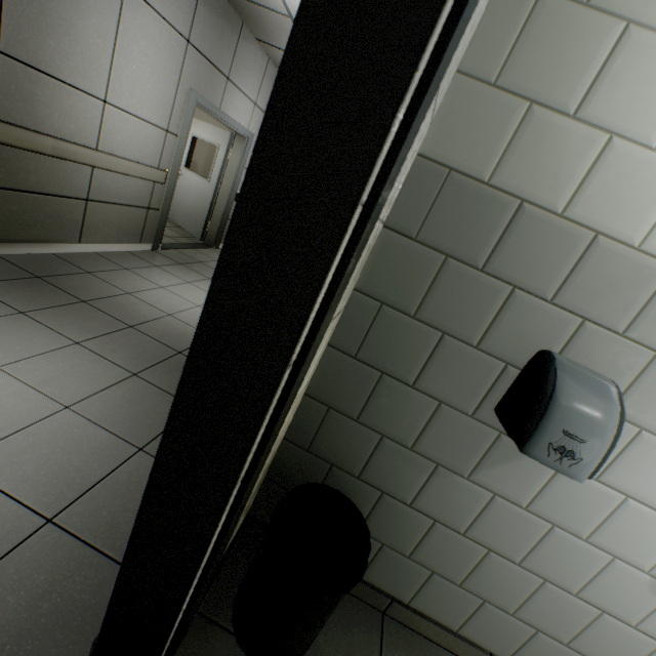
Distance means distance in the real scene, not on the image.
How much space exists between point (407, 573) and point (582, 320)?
4.36 feet

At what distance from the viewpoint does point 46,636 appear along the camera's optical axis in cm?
108

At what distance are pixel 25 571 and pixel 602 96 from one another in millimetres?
2469

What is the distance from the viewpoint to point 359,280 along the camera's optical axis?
4.07ft

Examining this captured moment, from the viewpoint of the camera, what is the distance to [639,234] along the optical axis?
1016 millimetres

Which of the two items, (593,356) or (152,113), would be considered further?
(152,113)

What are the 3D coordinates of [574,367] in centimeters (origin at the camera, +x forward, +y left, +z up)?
(109, -82, -13)

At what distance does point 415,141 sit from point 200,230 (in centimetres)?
631

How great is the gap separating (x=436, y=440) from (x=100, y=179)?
4289 millimetres

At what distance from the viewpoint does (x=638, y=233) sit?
1016mm

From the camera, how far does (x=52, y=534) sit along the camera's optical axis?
1.32 metres

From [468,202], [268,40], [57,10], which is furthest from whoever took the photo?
[268,40]

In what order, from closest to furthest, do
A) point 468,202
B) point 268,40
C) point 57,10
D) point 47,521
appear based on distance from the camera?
point 468,202 → point 47,521 → point 57,10 → point 268,40

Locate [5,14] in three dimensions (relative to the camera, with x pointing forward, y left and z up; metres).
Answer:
(2.37, 2.33, 2.26)

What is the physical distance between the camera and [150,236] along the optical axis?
4.72 m

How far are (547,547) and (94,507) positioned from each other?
1.95 meters

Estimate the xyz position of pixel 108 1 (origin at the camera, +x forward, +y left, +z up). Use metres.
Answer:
(2.92, 1.95, 2.90)

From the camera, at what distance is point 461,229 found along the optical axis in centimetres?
112

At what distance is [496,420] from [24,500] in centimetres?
197

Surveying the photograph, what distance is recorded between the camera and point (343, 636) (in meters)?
1.43

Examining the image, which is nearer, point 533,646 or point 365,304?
point 365,304

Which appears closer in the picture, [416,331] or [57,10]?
[416,331]

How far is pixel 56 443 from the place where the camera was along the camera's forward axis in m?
1.67
